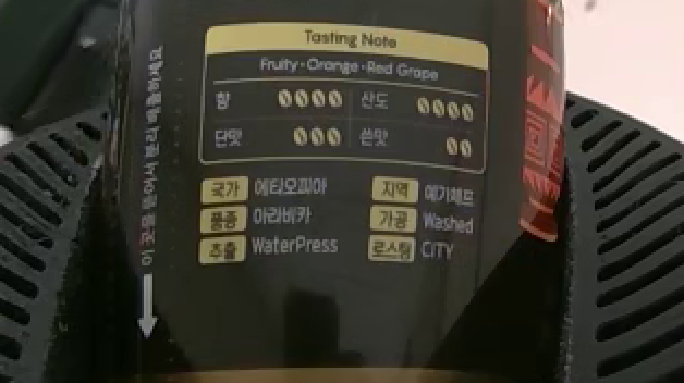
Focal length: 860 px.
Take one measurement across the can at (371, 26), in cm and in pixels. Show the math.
True size ≈ 5.2 cm
Endpoints: (122, 21), (559, 30)
Size in the image = √((559 − 122)² + (30 − 21)²) = 437 px
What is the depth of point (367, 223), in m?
0.09
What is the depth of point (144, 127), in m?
0.09
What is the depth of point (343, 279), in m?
0.09
